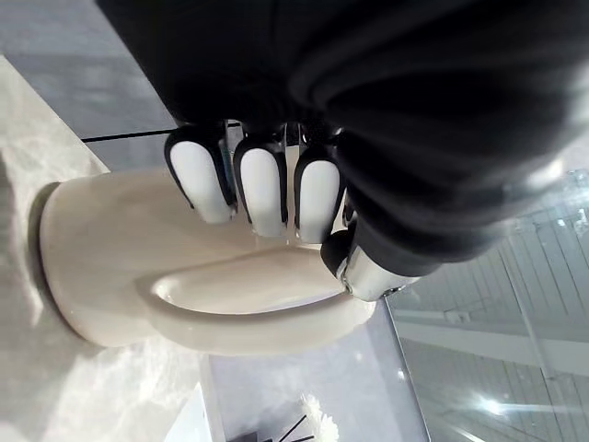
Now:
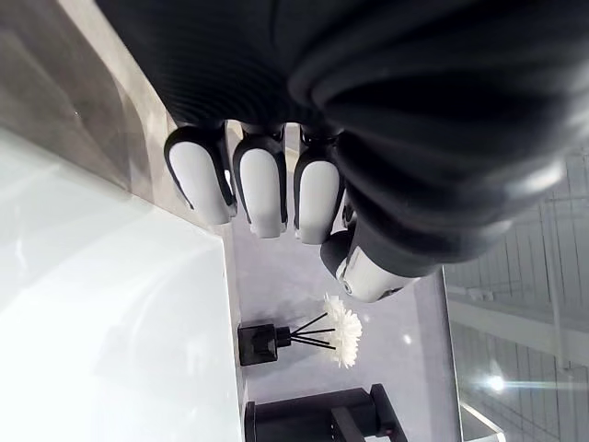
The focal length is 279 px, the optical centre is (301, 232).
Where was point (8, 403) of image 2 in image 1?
out of view
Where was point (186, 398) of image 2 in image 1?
out of view
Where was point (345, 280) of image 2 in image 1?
on the gripper
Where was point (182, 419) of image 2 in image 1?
out of view
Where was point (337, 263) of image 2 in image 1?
on the gripper
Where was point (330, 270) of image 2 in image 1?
on the gripper
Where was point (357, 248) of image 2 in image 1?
on the gripper
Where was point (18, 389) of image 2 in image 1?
out of view
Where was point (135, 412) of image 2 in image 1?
out of view
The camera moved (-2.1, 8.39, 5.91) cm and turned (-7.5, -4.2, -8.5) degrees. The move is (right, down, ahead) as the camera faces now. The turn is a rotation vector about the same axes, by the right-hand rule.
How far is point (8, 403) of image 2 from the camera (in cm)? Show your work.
Match in image 1: out of view, so can't triangulate
Depth ≈ 6.3 cm
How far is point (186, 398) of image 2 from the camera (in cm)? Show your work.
Match in image 1: out of view, so can't triangulate
Depth ≈ 14.4 cm
